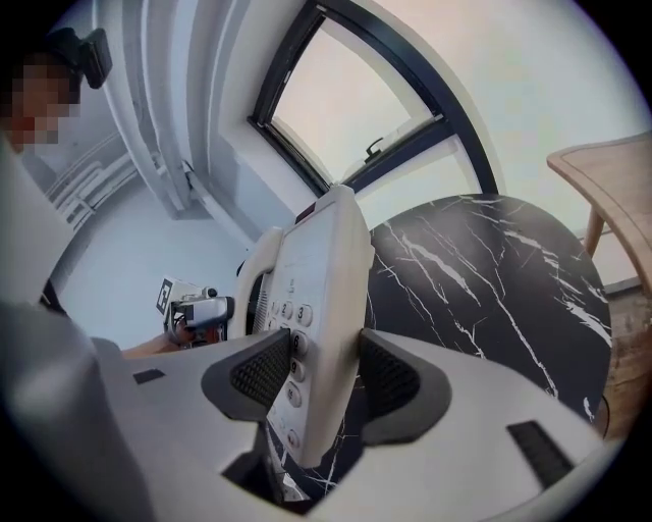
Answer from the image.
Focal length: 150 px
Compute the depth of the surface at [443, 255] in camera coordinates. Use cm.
approx. 28.2 cm
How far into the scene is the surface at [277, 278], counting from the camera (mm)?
approx. 129 mm
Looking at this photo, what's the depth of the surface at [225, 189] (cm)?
approx. 131.1 cm
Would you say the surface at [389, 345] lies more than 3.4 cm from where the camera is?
yes
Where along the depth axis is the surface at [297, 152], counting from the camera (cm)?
approx. 96.2 cm
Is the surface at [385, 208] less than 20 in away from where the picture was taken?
no
